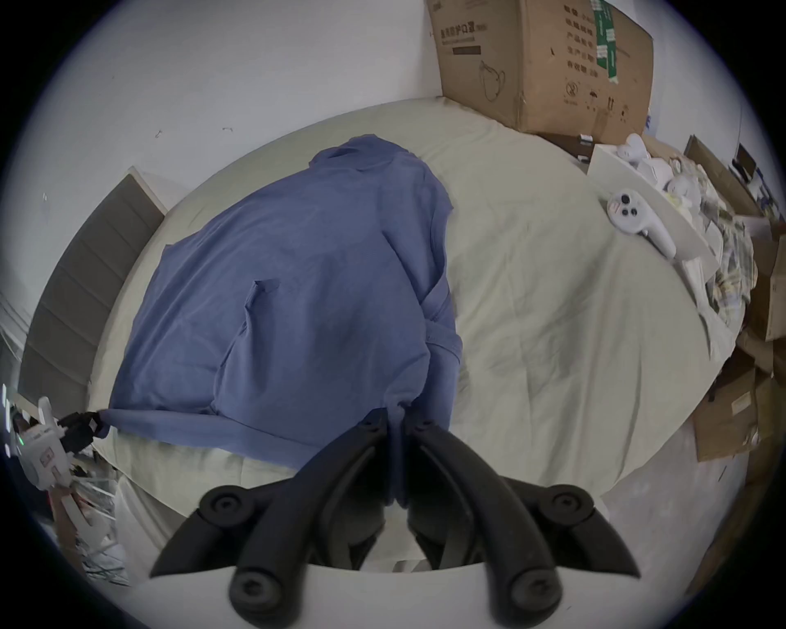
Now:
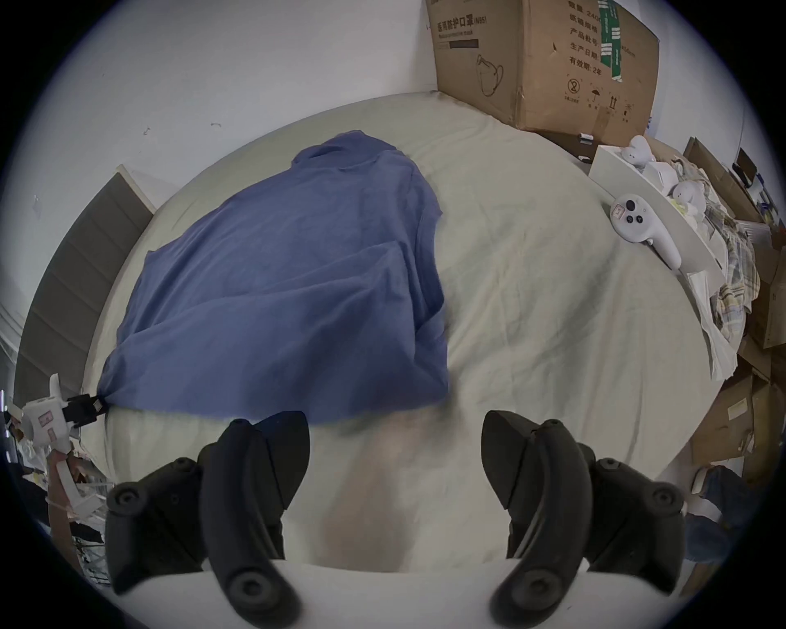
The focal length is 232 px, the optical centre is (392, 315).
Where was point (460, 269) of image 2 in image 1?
[471, 254]
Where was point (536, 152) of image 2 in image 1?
[538, 154]
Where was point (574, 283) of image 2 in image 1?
[573, 266]
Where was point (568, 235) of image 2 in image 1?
[567, 227]
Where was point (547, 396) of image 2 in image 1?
[553, 359]
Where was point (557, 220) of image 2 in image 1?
[557, 214]
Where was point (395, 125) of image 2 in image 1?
[406, 130]
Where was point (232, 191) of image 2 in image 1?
[250, 189]
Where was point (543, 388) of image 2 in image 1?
[549, 354]
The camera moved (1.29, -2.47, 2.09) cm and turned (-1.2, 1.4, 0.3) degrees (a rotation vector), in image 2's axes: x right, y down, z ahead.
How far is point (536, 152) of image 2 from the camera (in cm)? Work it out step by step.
Match in image 1: (538, 154)
Lens distortion: too large to triangulate
Estimated depth ~ 29.1 cm
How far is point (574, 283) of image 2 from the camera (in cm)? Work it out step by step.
Match in image 1: (573, 266)
Lens distortion: too large to triangulate
Estimated depth ~ 16.9 cm
